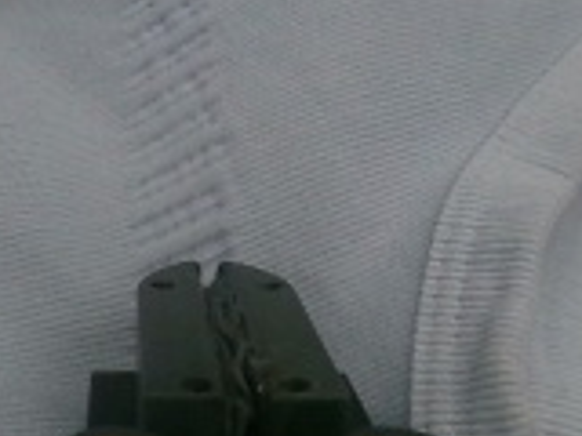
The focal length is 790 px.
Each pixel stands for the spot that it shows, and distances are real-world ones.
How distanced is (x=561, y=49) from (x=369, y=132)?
0.038m

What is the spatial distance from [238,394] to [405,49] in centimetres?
6.1

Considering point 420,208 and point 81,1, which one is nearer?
point 420,208

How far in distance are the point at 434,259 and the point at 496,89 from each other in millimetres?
31

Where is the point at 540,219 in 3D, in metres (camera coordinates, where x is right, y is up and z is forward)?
(0.029, -0.001, 0.103)

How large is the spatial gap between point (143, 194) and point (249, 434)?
0.129ft

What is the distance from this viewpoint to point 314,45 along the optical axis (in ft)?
0.373

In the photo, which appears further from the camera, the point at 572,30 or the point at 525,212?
the point at 572,30

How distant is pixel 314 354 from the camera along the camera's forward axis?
0.081 metres

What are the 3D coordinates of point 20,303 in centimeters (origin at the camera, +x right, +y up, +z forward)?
(-3.3, -1.0, 9.1)

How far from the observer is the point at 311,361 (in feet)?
0.261

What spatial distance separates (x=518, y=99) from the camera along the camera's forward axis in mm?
115

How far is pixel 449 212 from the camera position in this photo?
0.330 feet

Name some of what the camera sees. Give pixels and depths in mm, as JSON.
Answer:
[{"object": "ribbed hem", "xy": [481, 317], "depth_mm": 98}]

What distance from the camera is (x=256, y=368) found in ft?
0.252

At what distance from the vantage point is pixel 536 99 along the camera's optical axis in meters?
0.114

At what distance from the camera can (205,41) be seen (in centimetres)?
11.5
